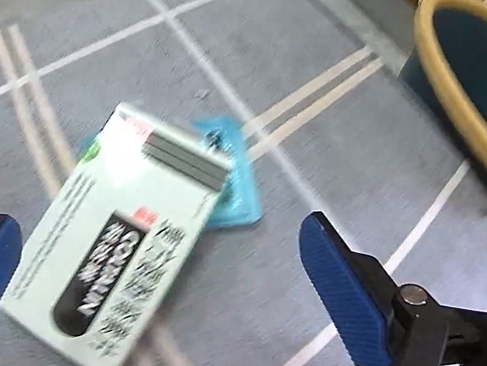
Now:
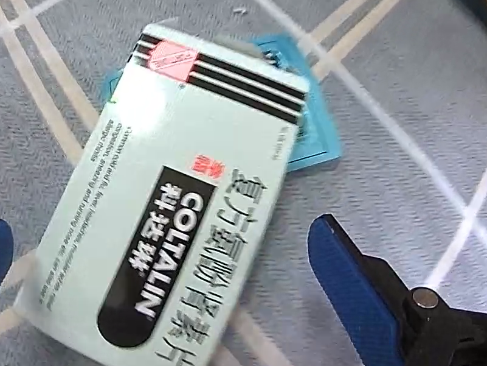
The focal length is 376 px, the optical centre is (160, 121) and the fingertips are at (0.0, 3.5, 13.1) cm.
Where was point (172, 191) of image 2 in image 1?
[117, 230]
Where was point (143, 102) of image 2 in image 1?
[106, 163]
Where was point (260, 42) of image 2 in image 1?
[210, 124]
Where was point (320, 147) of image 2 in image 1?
[242, 212]
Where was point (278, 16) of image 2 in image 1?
[232, 100]
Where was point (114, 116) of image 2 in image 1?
[84, 170]
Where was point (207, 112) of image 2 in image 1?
[151, 176]
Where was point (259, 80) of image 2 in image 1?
[195, 156]
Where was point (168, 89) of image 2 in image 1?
[126, 155]
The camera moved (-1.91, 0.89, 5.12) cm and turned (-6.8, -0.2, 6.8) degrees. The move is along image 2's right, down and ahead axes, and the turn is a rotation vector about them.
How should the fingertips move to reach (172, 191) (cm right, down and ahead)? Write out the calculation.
Match in image 1: (117, 230)
Lens distortion: small
Corrected for the turn = (117, 230) rotated by (6.8, 0.2, -6.8) degrees = (130, 187)
Parallax in x = 130 − 172 = -42 px
Pixels from centre = 130 − 160 = -30 px
Depth = (focal length × move right − pixels from centre × move ahead) ÷ parallax = (376 × (-1.91) − (-30) × 5.12) ÷ (-42) = (-718.16 − (-153.6)) ÷ (-42) = -564.56 ÷ (-42) = 13.4 cm
Right of the camera = (x − centre x) × depth ÷ focal length = (172 − 160) × 13.4 ÷ 376 = 0.4 cm
Down from the camera = (y − centre y) × depth ÷ focal length = (191 − 121) × 13.4 ÷ 376 = 2.5 cm
Offset = (right, down, depth) − fingertips = (0.4, 2.5, 13.4) − (0.0, 3.5, 13.1) = (0.4, -1.0, 0.3) cm
Between the fingers? maybe
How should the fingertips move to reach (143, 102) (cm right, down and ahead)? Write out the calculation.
Match in image 1: (106, 163)
Lens distortion: small
Corrected for the turn = (106, 163) rotated by (6.8, 0.2, -6.8) degrees = (110, 124)
Parallax in x = 110 − 143 = -33 px
Pixels from centre = 110 − 160 = -50 px
Depth = (focal length × move right − pixels from centre × move ahead) ÷ parallax = (376 × (-1.91) − (-50) × 5.12) ÷ (-33) = (-718.16 − (-256)) ÷ (-33) = -462.16 ÷ (-33) = 14.0 cm
Right of the camera = (x − centre x) × depth ÷ focal length = (143 − 160) × 14.0 ÷ 376 = -0.6 cm
Down from the camera = (y − centre y) × depth ÷ focal length = (102 − 121) × 14.0 ÷ 376 = -0.7 cm
Offset = (right, down, depth) − fingertips = (-0.6, -0.7, 14.0) − (0.0, 3.5, 13.1) = (-0.6, -4.2, 0.9) cm
Between the fingers? no
